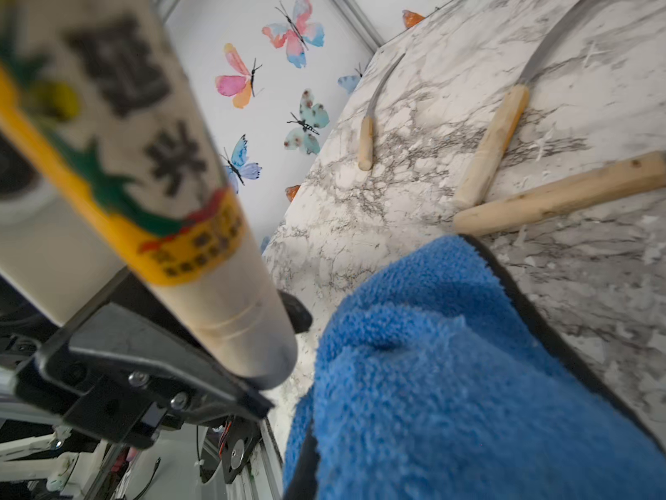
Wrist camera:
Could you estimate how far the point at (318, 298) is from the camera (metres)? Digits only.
0.40
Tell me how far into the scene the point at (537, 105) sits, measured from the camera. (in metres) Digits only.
0.26
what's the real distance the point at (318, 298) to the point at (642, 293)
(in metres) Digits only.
0.31
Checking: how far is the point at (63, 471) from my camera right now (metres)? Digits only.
0.95
